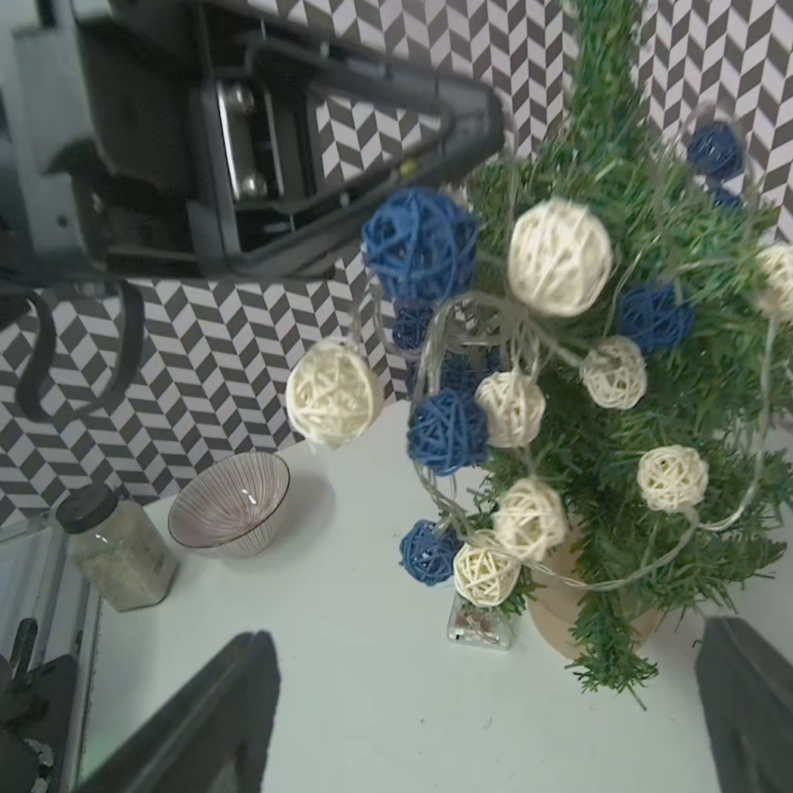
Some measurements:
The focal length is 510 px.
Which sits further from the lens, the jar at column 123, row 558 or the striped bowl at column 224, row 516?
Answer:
striped bowl
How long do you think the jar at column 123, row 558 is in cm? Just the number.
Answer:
12.1
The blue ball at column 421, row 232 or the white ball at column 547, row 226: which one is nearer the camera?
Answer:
blue ball
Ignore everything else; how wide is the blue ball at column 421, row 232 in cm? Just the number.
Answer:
2.9
